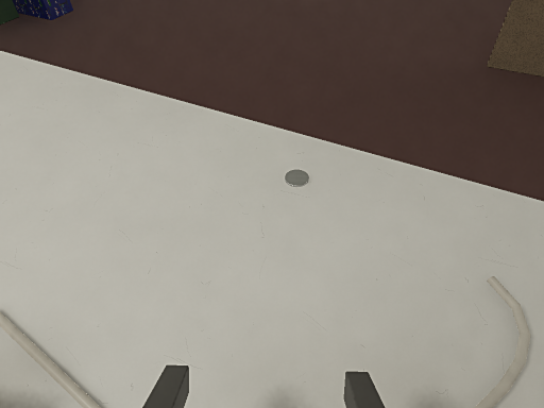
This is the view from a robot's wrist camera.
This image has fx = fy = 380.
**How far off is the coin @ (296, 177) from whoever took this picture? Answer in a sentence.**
The coin @ (296, 177) sits about 33.7 centimetres away.

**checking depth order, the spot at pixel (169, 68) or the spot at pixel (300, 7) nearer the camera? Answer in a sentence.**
That's the spot at pixel (169, 68).

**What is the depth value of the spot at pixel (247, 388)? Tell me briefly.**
21.9 centimetres or so.

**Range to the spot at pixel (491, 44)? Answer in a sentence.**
It's 191.5 centimetres away.

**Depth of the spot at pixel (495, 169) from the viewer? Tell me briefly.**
Roughly 127.1 centimetres from the viewpoint.

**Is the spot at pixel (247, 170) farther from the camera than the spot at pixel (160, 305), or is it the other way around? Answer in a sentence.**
The spot at pixel (247, 170) is further away.

